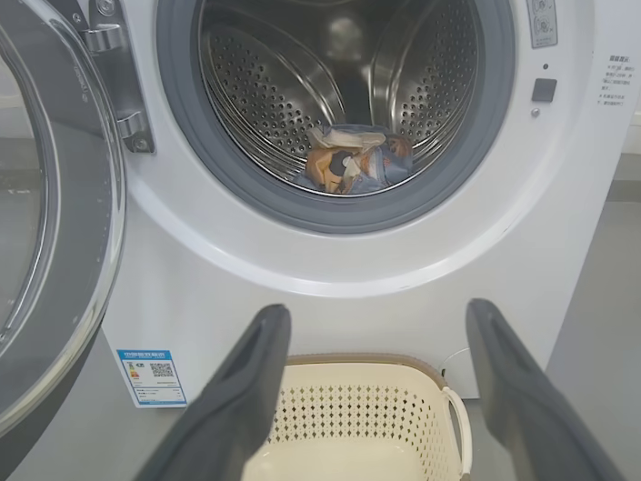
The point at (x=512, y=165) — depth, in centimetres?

43.5

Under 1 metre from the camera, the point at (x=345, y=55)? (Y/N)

Y

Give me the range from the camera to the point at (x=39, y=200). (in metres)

0.328

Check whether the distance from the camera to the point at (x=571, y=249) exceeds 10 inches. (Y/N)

Y

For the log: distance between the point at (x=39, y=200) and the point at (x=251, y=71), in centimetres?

41.3

